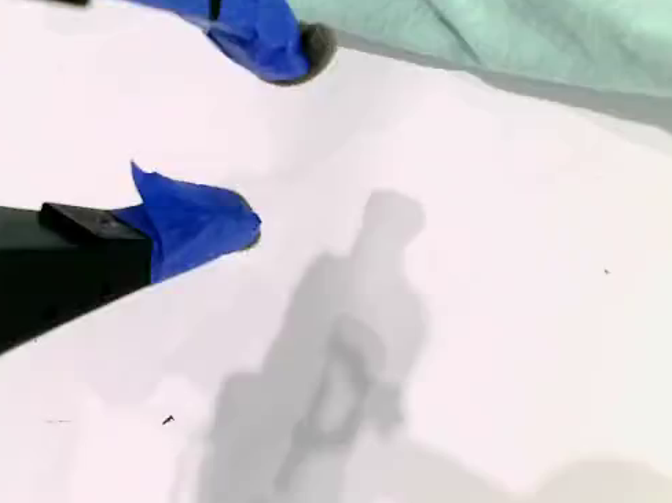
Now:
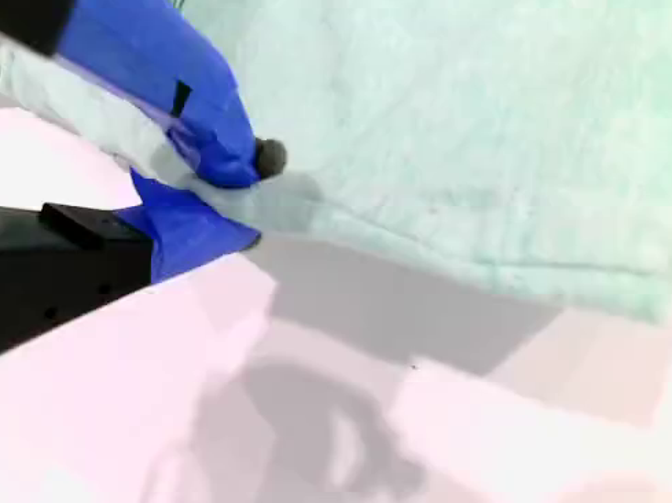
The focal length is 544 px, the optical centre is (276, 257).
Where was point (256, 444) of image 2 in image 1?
[418, 367]
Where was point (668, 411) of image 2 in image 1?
out of view
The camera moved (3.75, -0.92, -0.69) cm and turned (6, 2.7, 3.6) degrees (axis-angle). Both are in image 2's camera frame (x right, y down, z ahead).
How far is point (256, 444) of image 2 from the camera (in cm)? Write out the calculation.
Same point in image 1: (418, 367)
Lens distortion: small
Corrected for the turn = (418, 367) rotated by (-6, -2.7, -3.6) degrees = (403, 418)
Shift in x = 403 - 256 = 147 px
Pixels from centre = 403 - 276 = 127 px
Depth = (focal length × move right - pixels from centre × move ahead) / shift = (544 × 3.75 - 127 × (-0.69)) / 147 = (2040 - (-87.63)) / 147 = 2127.63 / 147 = 14.5 cm
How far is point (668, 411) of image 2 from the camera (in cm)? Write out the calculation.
Same point in image 1: out of view, so can't triangulate
Depth ≈ 10.0 cm
